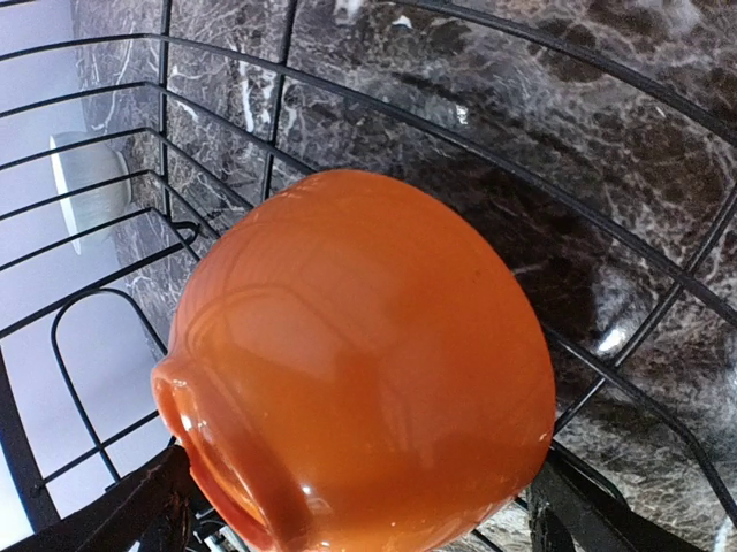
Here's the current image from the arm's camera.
Estimate how far from the lens pixel (253, 97) is.
1. 359 millimetres
2. 234 millimetres
3. 153 millimetres
4. 100 millimetres
Answer:
3
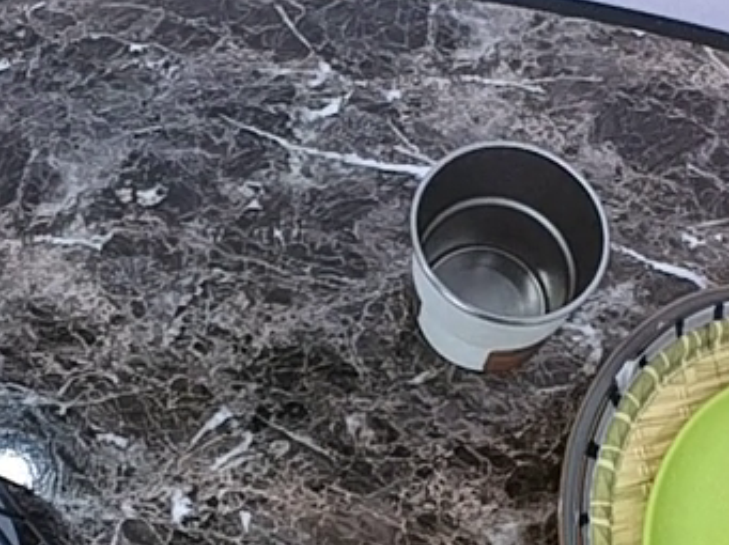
Estimate how far from the lens pixel (289, 531) is.
1. 307 millimetres
2. 540 millimetres
Answer:
1
